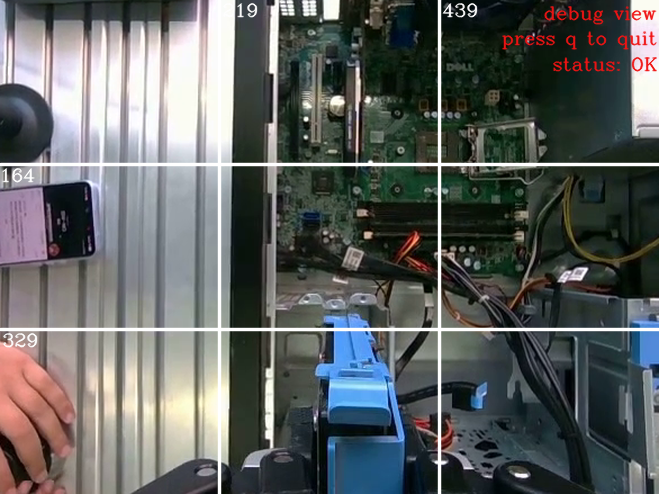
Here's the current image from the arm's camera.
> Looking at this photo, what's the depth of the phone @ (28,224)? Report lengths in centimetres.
43.5 cm
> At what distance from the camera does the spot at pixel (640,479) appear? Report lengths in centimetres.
28.0 cm
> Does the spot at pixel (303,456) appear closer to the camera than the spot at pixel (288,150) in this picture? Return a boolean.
true
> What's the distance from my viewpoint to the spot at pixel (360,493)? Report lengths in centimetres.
11.7 cm
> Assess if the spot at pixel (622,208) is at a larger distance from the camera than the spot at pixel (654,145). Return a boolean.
true
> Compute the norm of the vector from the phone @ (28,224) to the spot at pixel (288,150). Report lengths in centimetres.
26.8 cm
